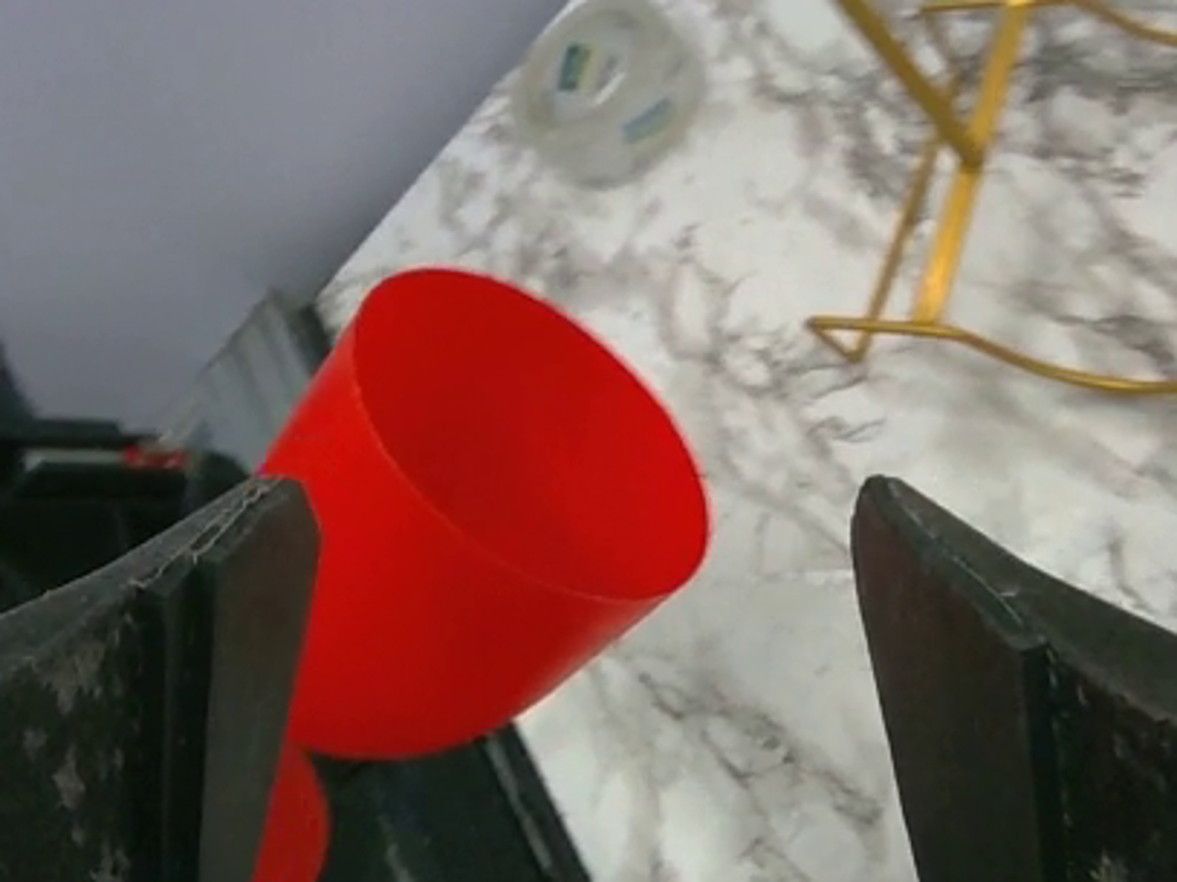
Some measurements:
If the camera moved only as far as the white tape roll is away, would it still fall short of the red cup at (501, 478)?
no
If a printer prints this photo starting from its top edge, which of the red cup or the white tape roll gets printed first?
the white tape roll
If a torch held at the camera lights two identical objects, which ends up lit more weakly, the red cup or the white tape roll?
the white tape roll
